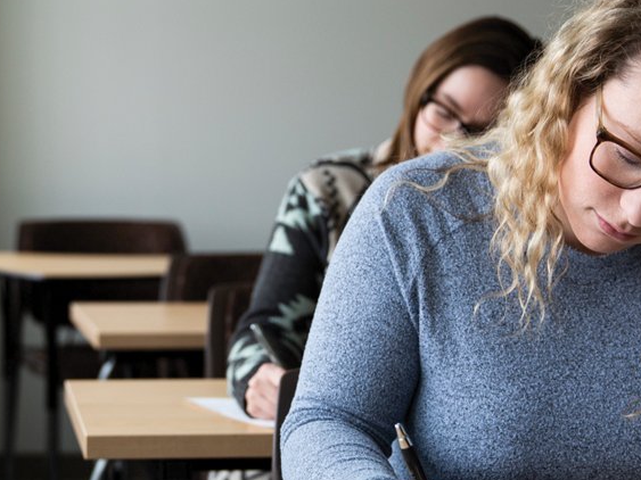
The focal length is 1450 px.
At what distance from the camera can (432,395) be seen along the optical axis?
1548mm

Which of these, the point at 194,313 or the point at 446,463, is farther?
the point at 194,313

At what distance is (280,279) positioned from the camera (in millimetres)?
2482

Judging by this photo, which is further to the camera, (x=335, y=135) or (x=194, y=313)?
(x=335, y=135)

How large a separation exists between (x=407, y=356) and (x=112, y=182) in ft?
12.0

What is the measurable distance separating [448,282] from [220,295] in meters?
1.14

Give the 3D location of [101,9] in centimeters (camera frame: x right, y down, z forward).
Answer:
(-76, -80, 501)

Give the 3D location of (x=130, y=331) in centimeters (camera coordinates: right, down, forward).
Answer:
(-40, 19, 304)

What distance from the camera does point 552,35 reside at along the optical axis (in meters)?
1.64

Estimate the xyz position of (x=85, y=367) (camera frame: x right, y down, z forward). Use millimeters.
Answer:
(-669, 366, 4097)

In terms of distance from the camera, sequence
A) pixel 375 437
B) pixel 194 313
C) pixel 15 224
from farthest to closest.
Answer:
pixel 15 224
pixel 194 313
pixel 375 437

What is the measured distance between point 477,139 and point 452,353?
277mm

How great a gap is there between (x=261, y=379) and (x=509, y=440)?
2.25 feet

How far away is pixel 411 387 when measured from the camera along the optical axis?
5.11 feet

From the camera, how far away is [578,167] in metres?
1.49

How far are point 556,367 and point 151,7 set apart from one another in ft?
12.3

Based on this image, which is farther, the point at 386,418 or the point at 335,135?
the point at 335,135

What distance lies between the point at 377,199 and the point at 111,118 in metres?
3.60

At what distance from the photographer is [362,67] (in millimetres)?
5286

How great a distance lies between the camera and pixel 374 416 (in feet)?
4.96

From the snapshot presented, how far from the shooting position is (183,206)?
5.16 meters

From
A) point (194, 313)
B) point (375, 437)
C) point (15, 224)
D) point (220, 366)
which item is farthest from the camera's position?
point (15, 224)

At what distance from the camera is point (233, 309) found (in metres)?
2.63
